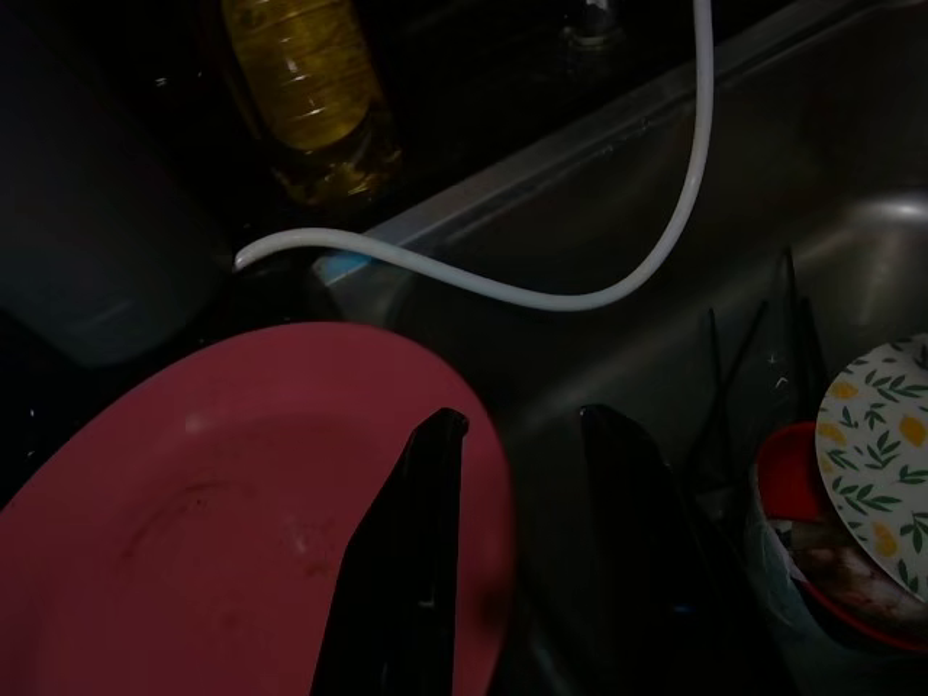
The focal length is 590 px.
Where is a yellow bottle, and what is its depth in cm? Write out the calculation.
Pixel: (316, 105)
Edges: (253, 110), (373, 72)
Apparent span = √((373 − 253)² + (110 − 72)²) = 126 px
Physical span ≈ 7.5 cm
Depth = focal length × physical span / apparent span = 590 × 7.5 / 126 = 35.1 cm
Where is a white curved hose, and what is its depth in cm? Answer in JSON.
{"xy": [384, 253], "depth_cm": 35.0}
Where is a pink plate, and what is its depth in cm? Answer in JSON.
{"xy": [171, 547], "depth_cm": 22.6}
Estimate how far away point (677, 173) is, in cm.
42.7
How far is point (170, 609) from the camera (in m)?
0.210
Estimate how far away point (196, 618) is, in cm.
20.6
